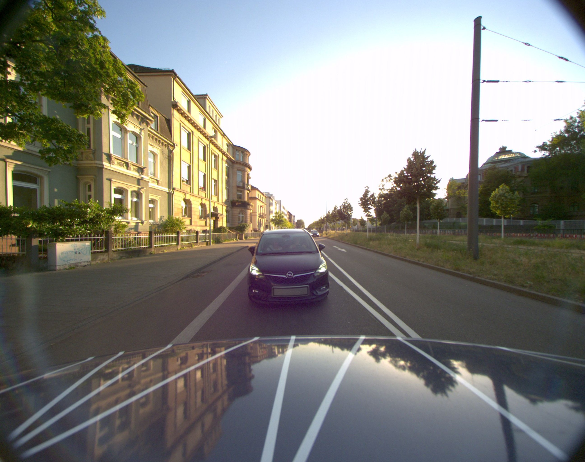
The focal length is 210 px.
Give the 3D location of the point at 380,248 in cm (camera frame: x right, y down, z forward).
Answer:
(591, 104, 1399)

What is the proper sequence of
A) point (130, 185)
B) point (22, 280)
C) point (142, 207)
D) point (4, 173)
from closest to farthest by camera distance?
point (22, 280) → point (4, 173) → point (130, 185) → point (142, 207)

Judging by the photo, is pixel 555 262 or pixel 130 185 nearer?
pixel 555 262

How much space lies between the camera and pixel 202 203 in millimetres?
25267

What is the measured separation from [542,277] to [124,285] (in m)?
12.4

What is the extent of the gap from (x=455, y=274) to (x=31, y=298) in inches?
455

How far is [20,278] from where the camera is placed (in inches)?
259

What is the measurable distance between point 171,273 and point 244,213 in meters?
30.3

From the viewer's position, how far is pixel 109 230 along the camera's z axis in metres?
10.8

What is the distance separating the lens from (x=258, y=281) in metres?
3.89

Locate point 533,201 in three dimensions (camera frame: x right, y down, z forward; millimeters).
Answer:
(65062, -8637, 55636)

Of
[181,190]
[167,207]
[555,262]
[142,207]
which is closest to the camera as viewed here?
[555,262]

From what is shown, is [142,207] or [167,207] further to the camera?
[167,207]

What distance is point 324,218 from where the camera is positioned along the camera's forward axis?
6176 centimetres

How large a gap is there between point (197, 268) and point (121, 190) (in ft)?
28.3

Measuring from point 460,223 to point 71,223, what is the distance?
200 feet

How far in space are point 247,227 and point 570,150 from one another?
220 feet

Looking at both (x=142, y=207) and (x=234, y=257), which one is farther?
(x=142, y=207)

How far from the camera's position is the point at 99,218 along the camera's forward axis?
830cm

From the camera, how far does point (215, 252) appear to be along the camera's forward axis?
47.6 ft

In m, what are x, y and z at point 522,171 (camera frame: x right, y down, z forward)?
(63.07, -16.98, 56.69)

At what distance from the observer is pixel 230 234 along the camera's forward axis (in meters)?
27.5

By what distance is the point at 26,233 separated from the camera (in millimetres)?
6708
